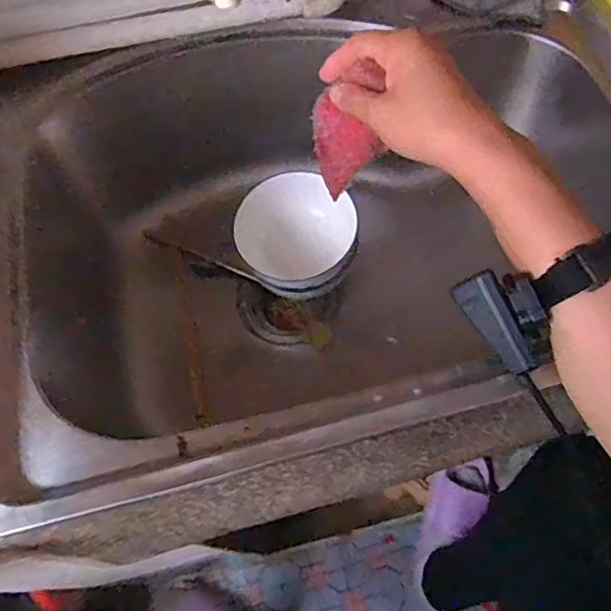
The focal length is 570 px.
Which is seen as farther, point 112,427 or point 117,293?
point 117,293

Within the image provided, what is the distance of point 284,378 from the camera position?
2.009ft

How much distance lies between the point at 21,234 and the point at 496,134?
368 mm

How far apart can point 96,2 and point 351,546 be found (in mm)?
921

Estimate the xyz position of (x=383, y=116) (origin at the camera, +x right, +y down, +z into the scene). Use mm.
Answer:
(53, -127, 383)

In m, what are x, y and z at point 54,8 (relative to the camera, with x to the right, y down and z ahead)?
(-0.212, -0.252, 0.510)

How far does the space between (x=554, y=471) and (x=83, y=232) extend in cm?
64.2

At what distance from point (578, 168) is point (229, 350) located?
38.7cm

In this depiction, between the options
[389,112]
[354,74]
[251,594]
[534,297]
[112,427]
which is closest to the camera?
[534,297]

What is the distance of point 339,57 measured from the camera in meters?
0.424

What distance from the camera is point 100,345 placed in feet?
1.729

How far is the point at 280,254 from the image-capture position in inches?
23.86

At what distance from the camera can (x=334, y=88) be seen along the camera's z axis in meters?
0.435

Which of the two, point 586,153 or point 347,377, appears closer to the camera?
point 586,153

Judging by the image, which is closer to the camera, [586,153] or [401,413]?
[401,413]

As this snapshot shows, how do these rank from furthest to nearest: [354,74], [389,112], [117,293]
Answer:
[117,293] → [354,74] → [389,112]

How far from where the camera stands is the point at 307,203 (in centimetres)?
58.7

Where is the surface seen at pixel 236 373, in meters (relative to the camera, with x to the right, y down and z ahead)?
(-0.071, 0.072, 0.612)

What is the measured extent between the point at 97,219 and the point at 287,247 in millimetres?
183

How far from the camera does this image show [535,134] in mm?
549

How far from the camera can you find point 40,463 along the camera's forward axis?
38.3cm

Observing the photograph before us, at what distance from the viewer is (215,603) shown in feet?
3.320

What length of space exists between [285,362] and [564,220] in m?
0.349
